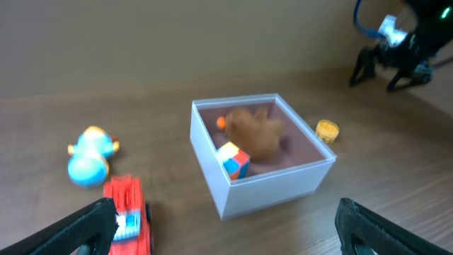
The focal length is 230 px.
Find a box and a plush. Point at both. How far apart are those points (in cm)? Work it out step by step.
Box: at (284, 179), depth ≈ 33.7 cm
Plush: at (253, 131), depth ≈ 42.9 cm
Offset in the image plane ≈ 7.7 cm
Depth offset = 42.9 - 33.7 = 9.2 cm
Distance = √(offset in the image plane² + depth offset²) = √(7.7² + 9.2²) = 12.0 cm
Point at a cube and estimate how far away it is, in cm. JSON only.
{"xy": [233, 158], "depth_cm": 39.0}
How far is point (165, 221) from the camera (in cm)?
34.2
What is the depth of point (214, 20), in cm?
57.9
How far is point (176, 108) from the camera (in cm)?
55.5
